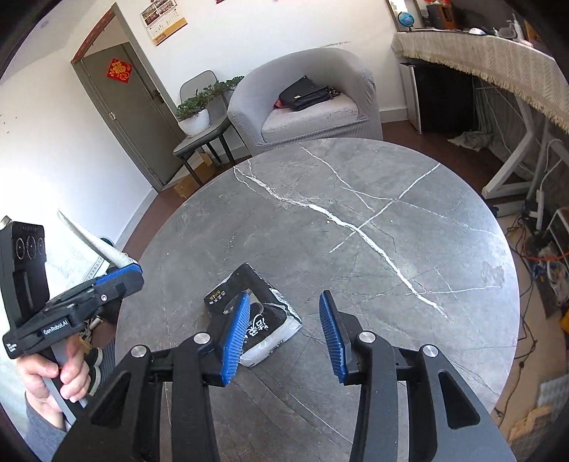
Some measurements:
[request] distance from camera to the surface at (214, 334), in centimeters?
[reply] Approximately 8.2 centimeters
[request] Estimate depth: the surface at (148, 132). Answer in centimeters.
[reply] Approximately 193.9 centimeters
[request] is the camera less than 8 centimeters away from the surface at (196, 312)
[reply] No
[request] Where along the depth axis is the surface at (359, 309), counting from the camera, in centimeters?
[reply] Approximately 14.6 centimeters
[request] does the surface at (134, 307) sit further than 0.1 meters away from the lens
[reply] Yes
